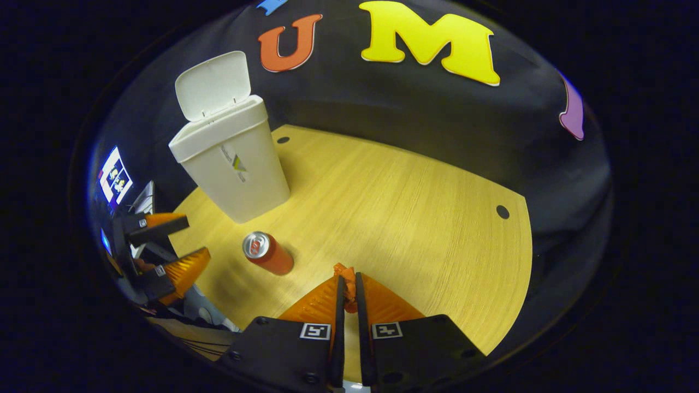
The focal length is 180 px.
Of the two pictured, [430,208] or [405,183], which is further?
[405,183]

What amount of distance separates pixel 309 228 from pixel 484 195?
522mm

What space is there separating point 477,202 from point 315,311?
51.8cm

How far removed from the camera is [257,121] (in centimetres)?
24.4

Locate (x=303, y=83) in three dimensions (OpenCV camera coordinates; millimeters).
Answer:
(-166, -474, 467)

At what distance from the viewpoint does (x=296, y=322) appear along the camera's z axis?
6.2 centimetres

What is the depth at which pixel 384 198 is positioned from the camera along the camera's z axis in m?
0.436

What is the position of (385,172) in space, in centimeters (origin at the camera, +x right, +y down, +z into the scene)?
(10.4, -9.5, 50.0)

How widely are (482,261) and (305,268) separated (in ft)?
1.322

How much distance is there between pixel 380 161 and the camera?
535 millimetres

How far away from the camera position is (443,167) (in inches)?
20.11

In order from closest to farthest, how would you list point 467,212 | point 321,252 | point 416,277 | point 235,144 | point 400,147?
1. point 235,144
2. point 416,277
3. point 321,252
4. point 467,212
5. point 400,147

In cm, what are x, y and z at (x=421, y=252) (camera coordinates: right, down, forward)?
(15.1, 12.3, 33.6)

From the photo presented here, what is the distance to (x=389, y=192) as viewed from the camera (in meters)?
0.449

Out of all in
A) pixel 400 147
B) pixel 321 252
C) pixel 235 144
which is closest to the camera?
pixel 235 144

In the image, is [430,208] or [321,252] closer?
[321,252]

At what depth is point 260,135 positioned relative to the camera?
0.269 m

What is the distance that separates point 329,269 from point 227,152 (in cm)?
31.8

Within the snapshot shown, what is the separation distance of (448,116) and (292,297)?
615 mm

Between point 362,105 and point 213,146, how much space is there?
1.460 feet

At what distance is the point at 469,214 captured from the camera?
389 millimetres

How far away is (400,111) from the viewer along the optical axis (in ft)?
1.431
